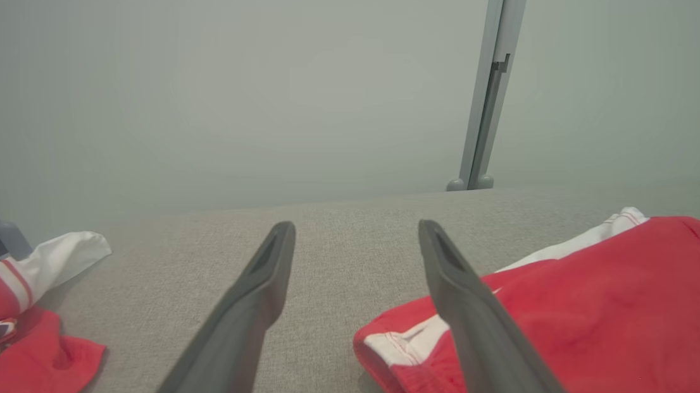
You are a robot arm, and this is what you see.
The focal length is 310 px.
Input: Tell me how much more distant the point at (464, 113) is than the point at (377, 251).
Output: Close to 35.4 centimeters.
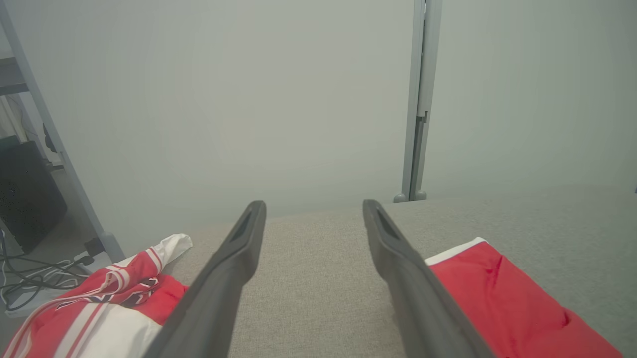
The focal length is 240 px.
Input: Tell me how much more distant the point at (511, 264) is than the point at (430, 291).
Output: Close to 20.3 centimeters.
